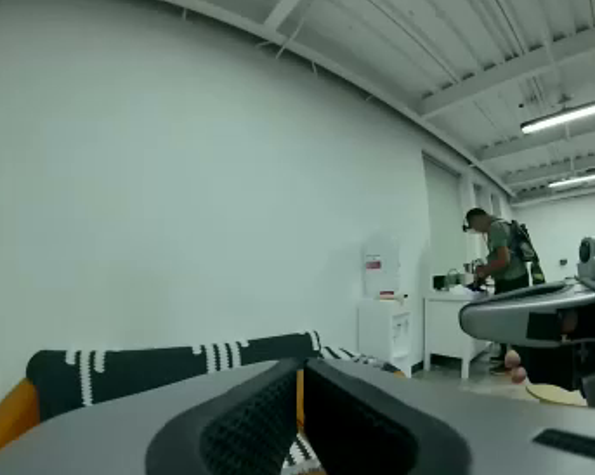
From where this photo was taken, how far away is pixel 483,45?
[A] 5.5 feet [B] 10.1 feet [C] 18.6 feet
A
Find the distance between pixel 465,132 and the camera.
[A] 28.3 feet [B] 10.3 feet [C] 17.1 feet
B
What is the direct line distance between pixel 207,286 and pixel 144,66?
[A] 2.3 feet [B] 4.4 feet
B
What is the depth value of pixel 207,286?
[A] 1.3 feet [B] 0.7 feet [C] 2.4 feet [D] 4.4 feet
D
